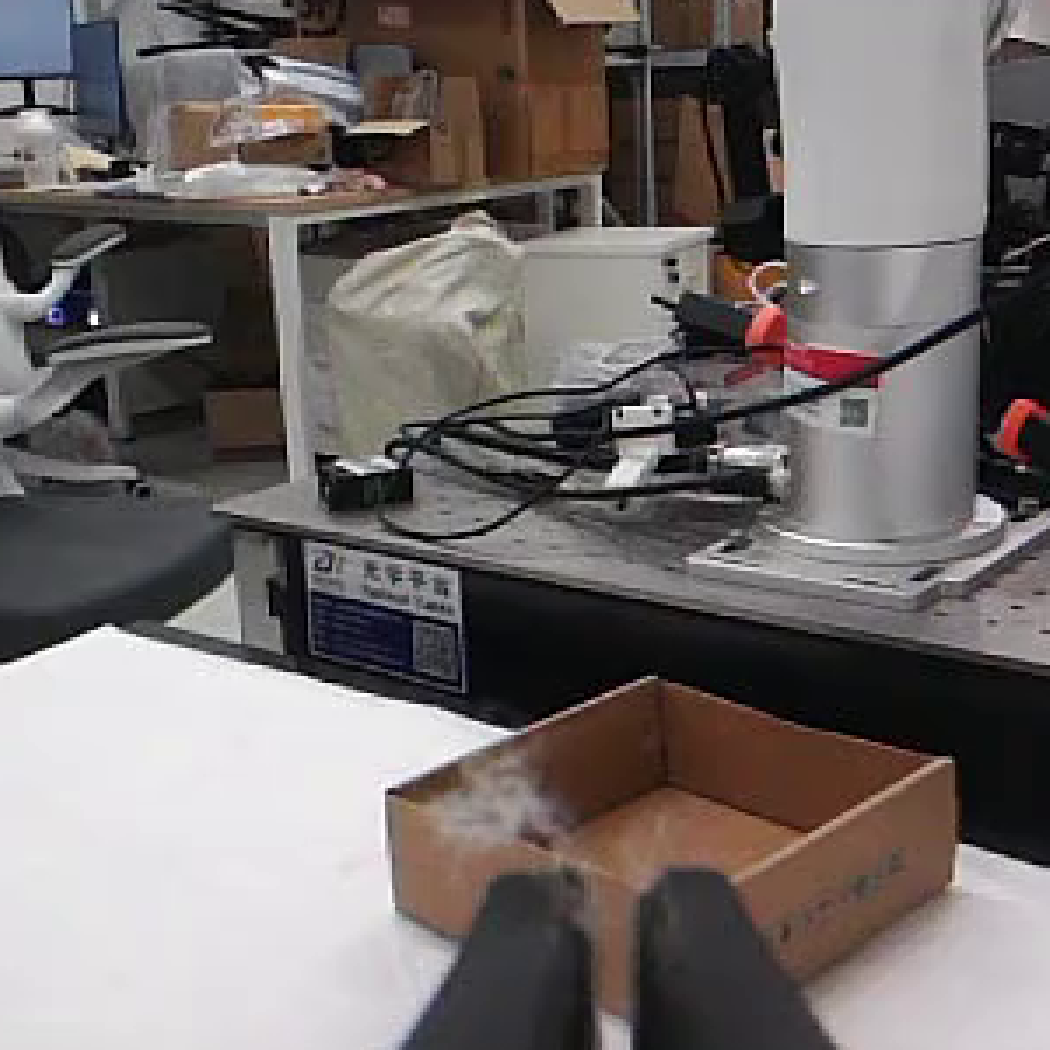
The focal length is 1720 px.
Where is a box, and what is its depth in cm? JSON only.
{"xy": [659, 778], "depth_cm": 74.3}
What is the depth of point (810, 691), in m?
0.818
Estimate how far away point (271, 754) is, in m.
0.781
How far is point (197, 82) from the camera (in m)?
4.073
